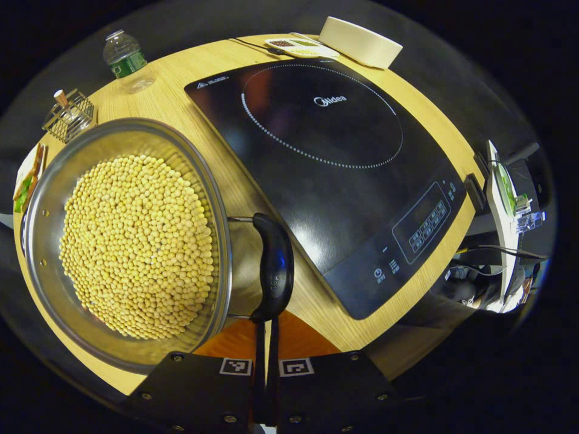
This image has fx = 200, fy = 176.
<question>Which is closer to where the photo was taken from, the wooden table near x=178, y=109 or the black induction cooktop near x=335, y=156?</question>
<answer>black induction cooktop</answer>
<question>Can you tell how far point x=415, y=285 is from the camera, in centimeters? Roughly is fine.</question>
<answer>18</answer>
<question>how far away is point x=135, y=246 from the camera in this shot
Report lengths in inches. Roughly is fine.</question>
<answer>5</answer>
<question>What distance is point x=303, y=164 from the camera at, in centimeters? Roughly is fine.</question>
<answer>15</answer>
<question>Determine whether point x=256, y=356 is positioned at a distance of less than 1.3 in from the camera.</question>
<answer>no</answer>
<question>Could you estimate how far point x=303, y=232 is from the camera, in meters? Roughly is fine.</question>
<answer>0.14</answer>
